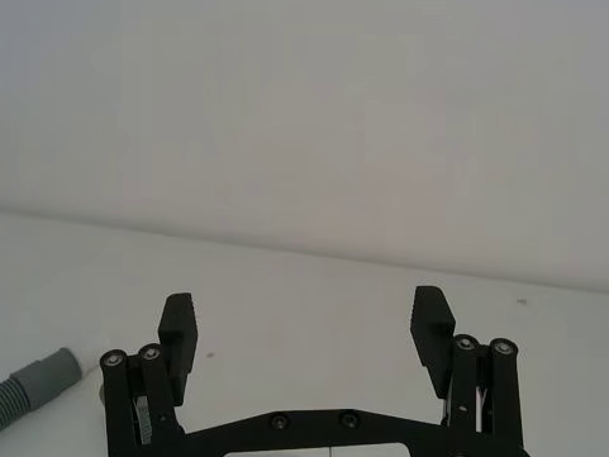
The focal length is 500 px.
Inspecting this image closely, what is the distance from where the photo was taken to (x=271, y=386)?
0.324m

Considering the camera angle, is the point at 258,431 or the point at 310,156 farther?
the point at 310,156

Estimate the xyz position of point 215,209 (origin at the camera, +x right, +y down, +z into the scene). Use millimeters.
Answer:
(-84, -17, 469)

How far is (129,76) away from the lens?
1.378 feet

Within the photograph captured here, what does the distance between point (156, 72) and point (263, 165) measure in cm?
11.7

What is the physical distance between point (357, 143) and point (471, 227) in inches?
4.77

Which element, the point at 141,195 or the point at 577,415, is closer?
the point at 577,415

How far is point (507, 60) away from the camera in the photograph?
0.365 meters

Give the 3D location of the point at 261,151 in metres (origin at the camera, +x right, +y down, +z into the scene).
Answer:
(-0.037, -0.066, 0.431)

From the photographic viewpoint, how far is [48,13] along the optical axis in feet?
1.341

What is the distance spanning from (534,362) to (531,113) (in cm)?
18.4

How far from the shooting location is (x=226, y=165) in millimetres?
444

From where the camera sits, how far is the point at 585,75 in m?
0.358

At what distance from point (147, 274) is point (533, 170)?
326mm

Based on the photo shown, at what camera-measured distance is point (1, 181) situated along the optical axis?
50.2 centimetres

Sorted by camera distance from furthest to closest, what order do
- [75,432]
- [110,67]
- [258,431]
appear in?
1. [110,67]
2. [75,432]
3. [258,431]

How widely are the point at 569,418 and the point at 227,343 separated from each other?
0.235 meters

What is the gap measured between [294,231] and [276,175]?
0.057 metres

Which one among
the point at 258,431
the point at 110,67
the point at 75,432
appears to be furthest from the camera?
the point at 110,67

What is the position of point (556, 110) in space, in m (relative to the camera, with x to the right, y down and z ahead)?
(0.184, -0.086, 0.374)

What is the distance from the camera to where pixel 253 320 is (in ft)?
1.244

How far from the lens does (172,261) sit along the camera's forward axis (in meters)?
0.440
